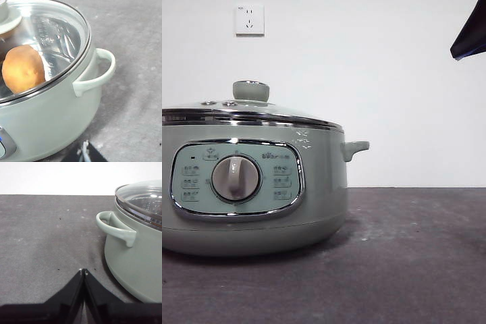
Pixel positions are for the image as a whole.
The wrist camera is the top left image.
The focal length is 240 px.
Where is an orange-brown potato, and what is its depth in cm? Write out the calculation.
Location: (23, 69)
Opposite edges: (2, 76), (41, 60)
Apparent span = sqrt((41 - 2)^2 + (76 - 60)^2) = 42 px
True span ≈ 6.3 cm
Depth = focal length * true span / apparent span = 240 * 6.3 / 42 = 36.0 cm
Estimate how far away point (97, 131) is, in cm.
37.7
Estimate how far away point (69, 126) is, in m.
0.315
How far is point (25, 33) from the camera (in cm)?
40.2
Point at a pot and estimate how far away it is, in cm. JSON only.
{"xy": [42, 118], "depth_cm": 28.0}
